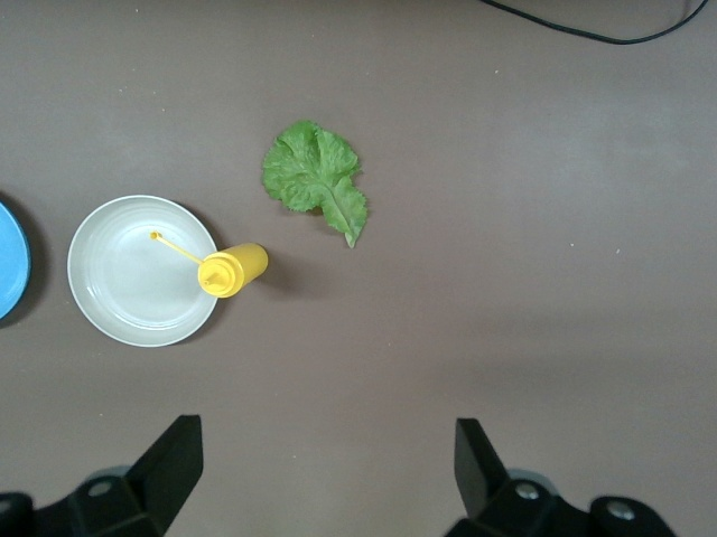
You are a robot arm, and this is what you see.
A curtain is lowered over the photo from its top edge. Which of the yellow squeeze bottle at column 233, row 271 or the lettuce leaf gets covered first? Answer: the lettuce leaf
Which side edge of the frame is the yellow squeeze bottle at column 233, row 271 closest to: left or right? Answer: left
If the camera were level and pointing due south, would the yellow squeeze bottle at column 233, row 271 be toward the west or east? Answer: east
